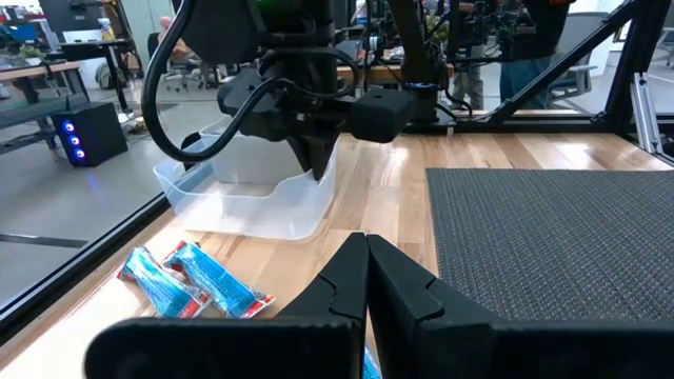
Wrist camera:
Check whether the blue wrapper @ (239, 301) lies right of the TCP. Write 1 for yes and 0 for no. 0
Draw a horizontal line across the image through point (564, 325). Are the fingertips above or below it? above
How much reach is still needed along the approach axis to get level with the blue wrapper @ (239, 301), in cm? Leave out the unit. 15.4
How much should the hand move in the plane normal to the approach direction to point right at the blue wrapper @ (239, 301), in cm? left 9.9; down 13.9
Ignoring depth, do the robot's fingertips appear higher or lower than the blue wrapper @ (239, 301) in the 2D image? higher
